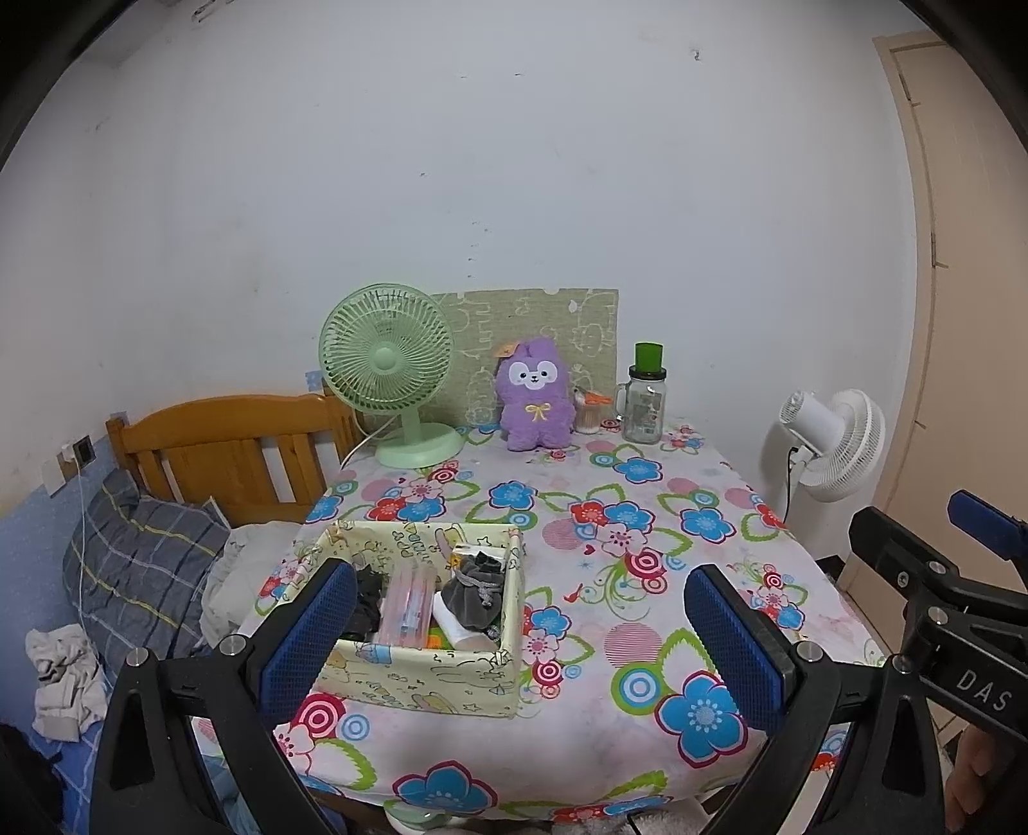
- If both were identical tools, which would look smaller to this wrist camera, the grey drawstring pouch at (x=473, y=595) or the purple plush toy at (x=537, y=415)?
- The purple plush toy
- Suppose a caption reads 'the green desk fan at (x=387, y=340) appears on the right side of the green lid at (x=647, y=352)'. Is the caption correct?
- No
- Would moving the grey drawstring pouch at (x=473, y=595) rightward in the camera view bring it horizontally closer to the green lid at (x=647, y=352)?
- Yes
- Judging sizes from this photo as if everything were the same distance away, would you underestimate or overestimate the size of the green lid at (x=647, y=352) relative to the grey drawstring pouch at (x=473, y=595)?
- Underestimate
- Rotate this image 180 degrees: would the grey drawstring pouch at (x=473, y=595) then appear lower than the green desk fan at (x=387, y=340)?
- No
